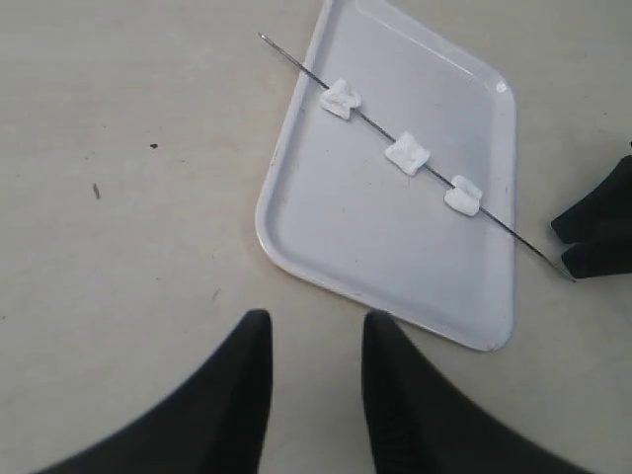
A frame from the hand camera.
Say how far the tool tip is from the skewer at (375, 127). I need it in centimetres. 26 centimetres
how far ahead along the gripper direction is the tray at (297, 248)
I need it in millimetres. 165 millimetres
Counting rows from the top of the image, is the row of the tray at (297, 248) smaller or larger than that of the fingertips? smaller
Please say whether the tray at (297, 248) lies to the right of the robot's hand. no
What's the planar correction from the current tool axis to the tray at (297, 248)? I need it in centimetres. 1 centimetre to the left, then 5 centimetres down
